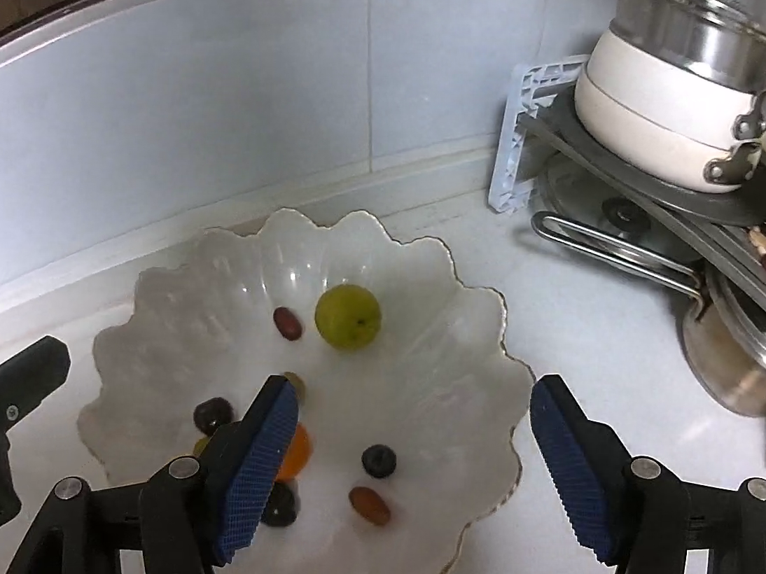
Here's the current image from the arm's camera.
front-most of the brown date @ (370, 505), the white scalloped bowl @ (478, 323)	brown date
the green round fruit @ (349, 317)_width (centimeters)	5
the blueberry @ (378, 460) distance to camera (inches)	10
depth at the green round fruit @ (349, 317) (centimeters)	29
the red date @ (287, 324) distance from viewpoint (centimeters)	32
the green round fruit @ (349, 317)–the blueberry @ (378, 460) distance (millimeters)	100
